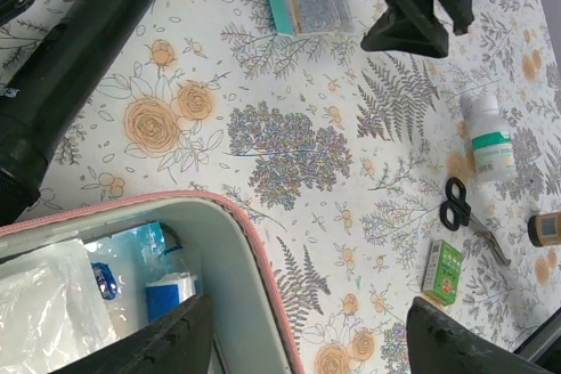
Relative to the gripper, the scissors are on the right.
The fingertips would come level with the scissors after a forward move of 11.9 in.
